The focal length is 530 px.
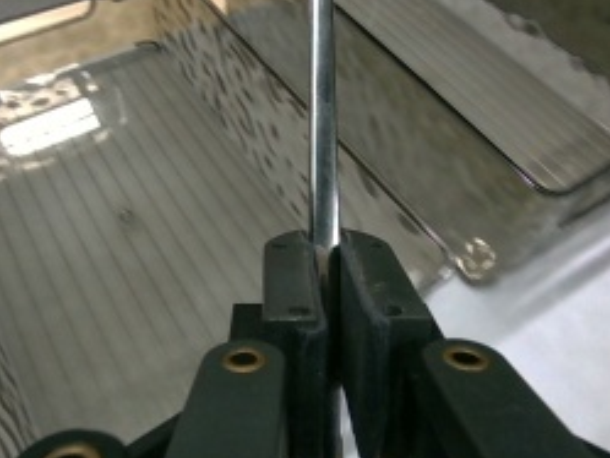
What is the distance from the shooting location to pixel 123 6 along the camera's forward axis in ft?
1.05

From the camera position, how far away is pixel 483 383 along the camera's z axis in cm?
6.6

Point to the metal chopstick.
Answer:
[322, 91]

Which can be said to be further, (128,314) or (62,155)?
(62,155)

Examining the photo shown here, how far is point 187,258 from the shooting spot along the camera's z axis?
25.8 cm

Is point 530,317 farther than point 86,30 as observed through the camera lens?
No

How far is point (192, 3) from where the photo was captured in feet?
0.90

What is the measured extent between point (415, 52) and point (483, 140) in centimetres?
17.1

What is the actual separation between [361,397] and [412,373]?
0.39 inches

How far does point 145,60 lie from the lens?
1.113 feet

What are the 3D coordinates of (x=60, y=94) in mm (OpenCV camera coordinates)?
(-148, -81, 315)

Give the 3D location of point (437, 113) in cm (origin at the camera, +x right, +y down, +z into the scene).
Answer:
(5.6, -4.9, 23.2)

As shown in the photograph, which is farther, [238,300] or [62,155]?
[62,155]

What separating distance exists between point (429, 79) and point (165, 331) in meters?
0.23

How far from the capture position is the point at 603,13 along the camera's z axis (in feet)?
1.00

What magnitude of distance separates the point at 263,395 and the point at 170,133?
0.858ft

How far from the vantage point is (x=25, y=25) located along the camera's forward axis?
11.77 inches

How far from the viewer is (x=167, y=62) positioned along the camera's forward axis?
338 millimetres
